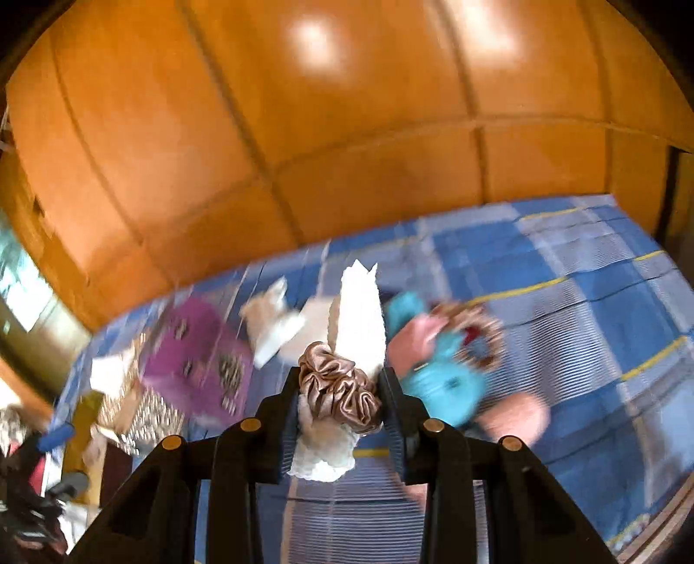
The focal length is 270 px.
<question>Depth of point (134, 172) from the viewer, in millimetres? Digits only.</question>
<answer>390</answer>
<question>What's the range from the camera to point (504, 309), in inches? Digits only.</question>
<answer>10.2</answer>
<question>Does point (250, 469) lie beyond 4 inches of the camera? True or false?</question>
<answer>False</answer>
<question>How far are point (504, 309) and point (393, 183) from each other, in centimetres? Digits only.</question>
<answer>29.0</answer>
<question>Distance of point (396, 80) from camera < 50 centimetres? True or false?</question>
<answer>True</answer>
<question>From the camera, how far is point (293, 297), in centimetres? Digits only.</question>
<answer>39.9</answer>
